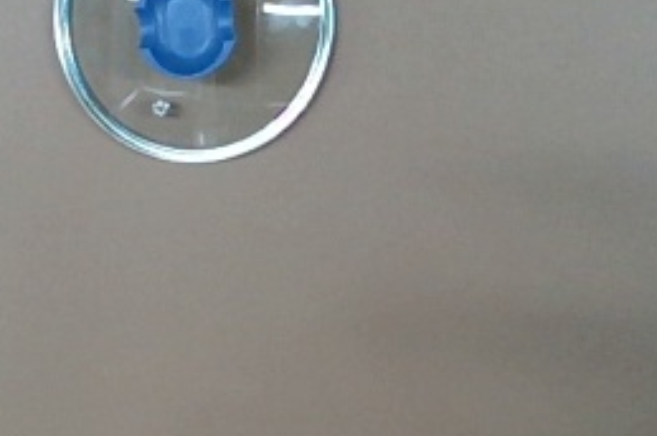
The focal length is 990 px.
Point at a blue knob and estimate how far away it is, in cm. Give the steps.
Pixel: (183, 13)
Opposite edges: (140, 29), (231, 17)
Apparent size = √((231 - 140)² + (29 - 17)²) = 92 px
True size ≈ 5.2 cm
Distance = focal length × true size / apparent size = 990 × 5.2 / 92 = 56.0 cm
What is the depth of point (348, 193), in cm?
62.9
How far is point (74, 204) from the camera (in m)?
0.642
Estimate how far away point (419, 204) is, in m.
0.627
